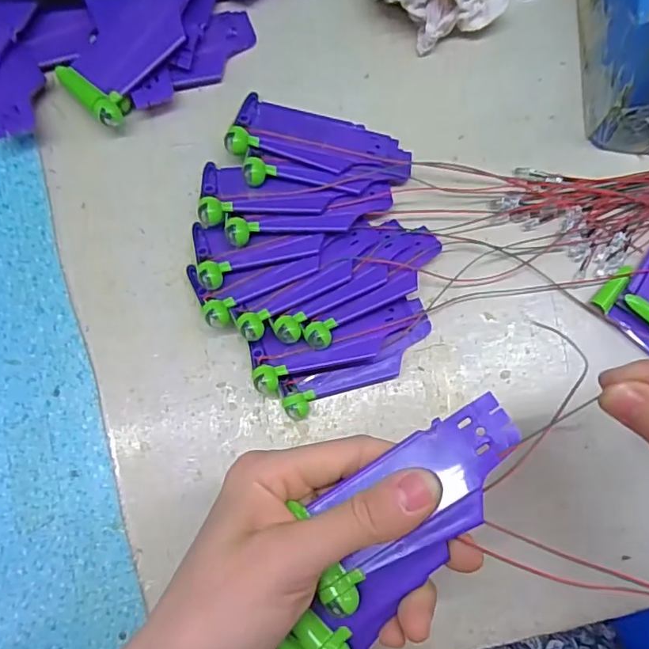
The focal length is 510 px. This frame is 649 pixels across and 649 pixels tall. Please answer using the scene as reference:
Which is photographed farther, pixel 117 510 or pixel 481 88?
pixel 481 88

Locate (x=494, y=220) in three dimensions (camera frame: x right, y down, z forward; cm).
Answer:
(9.9, -5.7, 29.7)

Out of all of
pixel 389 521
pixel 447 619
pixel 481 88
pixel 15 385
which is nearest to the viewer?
pixel 389 521

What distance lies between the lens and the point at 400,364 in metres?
0.28

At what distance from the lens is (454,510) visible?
17.2 centimetres

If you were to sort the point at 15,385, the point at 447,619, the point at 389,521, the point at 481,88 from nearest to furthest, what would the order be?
the point at 389,521 < the point at 447,619 < the point at 15,385 < the point at 481,88

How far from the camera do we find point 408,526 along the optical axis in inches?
6.51

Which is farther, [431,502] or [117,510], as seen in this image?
[117,510]

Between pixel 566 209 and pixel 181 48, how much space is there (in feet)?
0.76

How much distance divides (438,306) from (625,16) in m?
0.18

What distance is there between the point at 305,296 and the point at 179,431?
0.325 feet

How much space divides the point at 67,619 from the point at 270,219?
0.760 ft

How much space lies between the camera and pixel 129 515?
267mm

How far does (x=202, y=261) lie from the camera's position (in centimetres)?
28.3

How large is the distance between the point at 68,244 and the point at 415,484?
237mm

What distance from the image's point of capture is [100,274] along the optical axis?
298 mm

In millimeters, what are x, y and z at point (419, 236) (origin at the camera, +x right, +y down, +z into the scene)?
(55, -47, 292)

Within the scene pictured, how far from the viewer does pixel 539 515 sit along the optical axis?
266 mm

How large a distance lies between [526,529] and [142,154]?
0.30m

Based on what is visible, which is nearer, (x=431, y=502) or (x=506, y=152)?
(x=431, y=502)

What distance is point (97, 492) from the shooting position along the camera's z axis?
0.884ft

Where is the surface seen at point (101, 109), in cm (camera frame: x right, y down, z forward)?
(-11.5, -11.0, 29.9)

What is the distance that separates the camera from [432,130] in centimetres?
31.3
